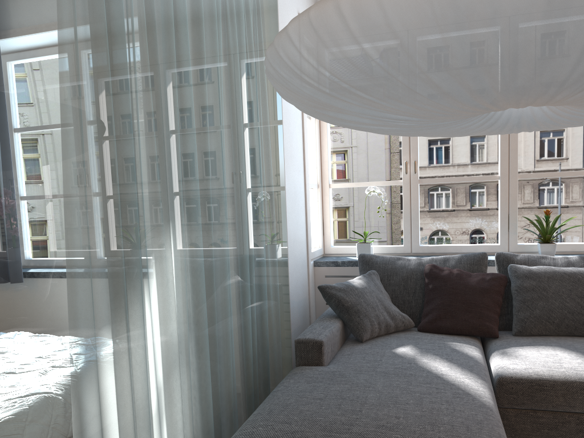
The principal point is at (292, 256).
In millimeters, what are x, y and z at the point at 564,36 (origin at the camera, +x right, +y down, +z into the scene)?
(481, -389, 889)

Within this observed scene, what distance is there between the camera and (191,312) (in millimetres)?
1960

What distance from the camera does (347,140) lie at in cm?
6113

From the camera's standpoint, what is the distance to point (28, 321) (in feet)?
3.92

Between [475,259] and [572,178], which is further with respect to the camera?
[572,178]

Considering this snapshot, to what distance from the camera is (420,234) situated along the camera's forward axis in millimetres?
58904

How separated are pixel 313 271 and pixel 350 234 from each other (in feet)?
192

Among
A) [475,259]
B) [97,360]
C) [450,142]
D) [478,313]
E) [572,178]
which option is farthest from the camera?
[450,142]

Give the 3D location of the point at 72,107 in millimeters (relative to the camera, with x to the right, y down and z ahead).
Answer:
(-584, -398, 1344)

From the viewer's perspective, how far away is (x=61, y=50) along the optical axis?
1305 mm

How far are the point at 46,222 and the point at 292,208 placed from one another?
83.5 inches

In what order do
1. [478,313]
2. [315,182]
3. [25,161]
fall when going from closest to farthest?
[25,161] < [478,313] < [315,182]

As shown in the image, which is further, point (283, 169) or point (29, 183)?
point (283, 169)

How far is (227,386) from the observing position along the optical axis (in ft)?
7.48

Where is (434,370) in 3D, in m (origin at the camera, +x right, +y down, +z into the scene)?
(0.66, 0.53, 2.33)

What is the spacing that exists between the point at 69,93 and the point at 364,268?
92.8 inches

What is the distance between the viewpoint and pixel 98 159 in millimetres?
1443

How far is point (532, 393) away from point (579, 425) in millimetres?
234

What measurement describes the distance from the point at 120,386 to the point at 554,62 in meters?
1.40

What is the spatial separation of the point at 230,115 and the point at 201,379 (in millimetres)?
1191

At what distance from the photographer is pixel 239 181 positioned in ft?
7.95

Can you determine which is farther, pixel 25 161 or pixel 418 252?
pixel 418 252

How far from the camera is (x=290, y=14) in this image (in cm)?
326
